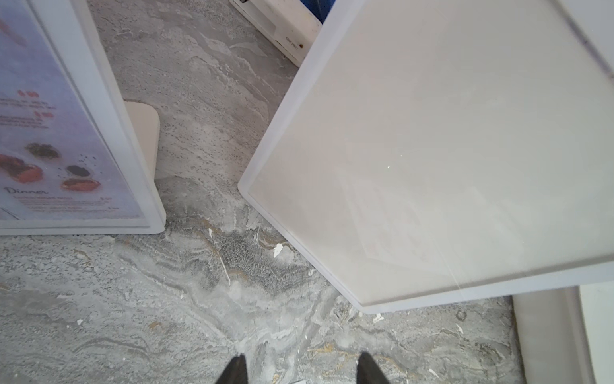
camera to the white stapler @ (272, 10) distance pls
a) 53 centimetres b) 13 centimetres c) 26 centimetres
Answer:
c) 26 centimetres
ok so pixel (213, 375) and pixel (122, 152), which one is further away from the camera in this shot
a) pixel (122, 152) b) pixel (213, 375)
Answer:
b) pixel (213, 375)
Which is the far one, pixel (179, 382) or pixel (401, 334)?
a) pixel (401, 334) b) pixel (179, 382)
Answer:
a) pixel (401, 334)
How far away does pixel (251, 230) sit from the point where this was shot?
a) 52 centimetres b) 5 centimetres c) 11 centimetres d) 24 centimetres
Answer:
d) 24 centimetres
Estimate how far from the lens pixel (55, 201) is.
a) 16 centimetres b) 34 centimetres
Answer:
a) 16 centimetres
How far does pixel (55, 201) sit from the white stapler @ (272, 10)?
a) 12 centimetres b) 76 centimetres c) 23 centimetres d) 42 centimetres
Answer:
c) 23 centimetres
